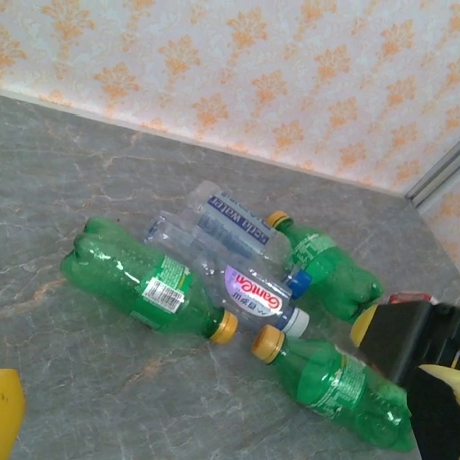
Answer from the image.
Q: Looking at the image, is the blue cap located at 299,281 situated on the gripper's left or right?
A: right
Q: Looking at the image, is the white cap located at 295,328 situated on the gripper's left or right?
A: right
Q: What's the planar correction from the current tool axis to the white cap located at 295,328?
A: right 80 mm / down 168 mm
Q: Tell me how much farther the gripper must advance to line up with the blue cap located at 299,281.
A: about 290 mm
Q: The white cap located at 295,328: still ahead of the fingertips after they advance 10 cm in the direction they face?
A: yes
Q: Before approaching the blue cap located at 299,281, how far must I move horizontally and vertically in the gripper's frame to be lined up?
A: right 92 mm / down 148 mm
